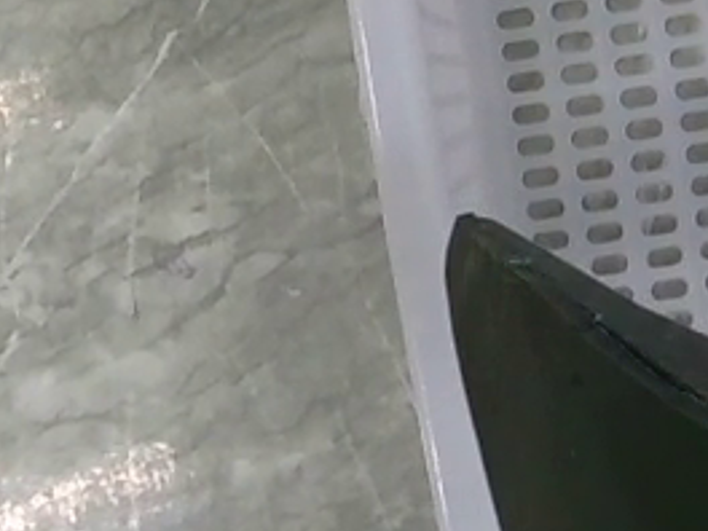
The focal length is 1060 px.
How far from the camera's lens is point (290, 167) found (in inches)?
12.67

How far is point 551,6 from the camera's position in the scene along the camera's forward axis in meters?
0.318

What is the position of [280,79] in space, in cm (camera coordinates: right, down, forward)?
(-2.2, -5.6, 31.8)

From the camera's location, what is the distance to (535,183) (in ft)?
1.068

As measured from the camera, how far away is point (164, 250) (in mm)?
323

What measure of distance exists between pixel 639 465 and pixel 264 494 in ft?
0.816

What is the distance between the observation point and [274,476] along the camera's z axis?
1.094ft

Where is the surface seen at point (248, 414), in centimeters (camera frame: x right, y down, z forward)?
(-3.3, 4.5, 33.1)

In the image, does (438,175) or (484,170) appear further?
(484,170)

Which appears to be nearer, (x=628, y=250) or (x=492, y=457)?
(x=492, y=457)

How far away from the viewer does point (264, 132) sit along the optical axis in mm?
320

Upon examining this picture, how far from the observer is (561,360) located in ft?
0.372

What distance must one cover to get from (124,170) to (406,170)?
129 millimetres

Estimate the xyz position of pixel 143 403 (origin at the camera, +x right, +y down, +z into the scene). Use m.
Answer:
(-0.065, 0.042, 0.328)

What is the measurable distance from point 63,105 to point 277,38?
0.070m

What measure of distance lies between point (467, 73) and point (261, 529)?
152 millimetres

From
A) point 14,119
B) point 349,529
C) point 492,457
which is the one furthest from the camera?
point 349,529

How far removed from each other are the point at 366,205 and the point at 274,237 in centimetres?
2.9

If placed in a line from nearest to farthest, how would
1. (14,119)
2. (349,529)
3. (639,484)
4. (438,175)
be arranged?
1. (639,484)
2. (438,175)
3. (14,119)
4. (349,529)

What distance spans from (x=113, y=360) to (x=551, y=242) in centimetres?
13.7

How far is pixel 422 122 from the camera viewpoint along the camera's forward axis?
219mm

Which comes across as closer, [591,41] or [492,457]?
[492,457]

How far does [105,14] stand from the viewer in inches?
12.30
